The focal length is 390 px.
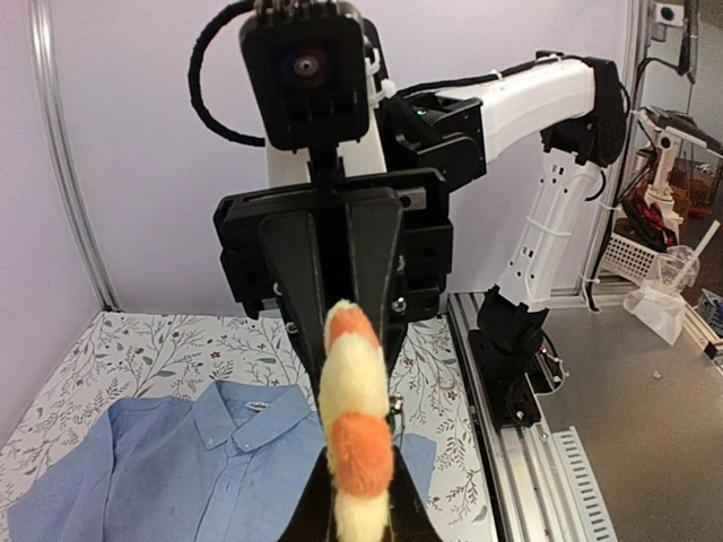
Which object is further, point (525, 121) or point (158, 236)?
point (158, 236)

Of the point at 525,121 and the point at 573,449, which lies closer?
the point at 525,121

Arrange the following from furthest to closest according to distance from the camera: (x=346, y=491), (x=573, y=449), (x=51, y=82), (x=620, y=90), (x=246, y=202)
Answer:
(x=51, y=82) → (x=573, y=449) → (x=620, y=90) → (x=246, y=202) → (x=346, y=491)

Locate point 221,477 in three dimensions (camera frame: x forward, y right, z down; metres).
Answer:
(0.395, -0.163, 0.253)

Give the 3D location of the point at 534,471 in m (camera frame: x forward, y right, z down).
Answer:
(0.396, 0.219, 0.254)

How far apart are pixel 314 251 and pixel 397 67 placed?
0.49 metres

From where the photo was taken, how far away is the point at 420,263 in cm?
16.7

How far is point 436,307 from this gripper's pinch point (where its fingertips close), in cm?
9.6

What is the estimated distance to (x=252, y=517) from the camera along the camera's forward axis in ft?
1.16

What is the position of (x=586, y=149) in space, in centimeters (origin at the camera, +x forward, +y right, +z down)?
(34.8, 24.4, -12.4)

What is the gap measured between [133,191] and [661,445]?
37.92 inches

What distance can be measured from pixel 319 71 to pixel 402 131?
0.418ft

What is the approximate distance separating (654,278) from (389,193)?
30.03 inches

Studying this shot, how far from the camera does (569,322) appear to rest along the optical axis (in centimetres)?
63.8

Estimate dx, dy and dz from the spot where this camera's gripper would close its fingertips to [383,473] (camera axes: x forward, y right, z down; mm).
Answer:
(-39, 4, -19)

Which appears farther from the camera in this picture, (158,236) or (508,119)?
(158,236)

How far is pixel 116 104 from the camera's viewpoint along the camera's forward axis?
0.54 metres

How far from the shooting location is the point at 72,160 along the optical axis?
58.9 cm

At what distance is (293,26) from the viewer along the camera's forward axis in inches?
3.54

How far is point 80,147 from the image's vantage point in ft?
1.90

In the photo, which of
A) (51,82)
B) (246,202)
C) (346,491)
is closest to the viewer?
(346,491)

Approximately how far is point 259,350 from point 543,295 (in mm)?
438

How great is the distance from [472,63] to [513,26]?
9.4 centimetres

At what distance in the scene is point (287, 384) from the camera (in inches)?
21.39

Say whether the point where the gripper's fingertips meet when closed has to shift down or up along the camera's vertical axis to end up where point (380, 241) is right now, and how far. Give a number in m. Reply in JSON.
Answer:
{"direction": "up", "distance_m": 0.060}

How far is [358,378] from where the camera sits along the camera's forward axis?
0.06 metres

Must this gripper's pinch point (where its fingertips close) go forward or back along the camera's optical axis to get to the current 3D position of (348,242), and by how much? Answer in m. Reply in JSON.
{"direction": "forward", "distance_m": 0.035}
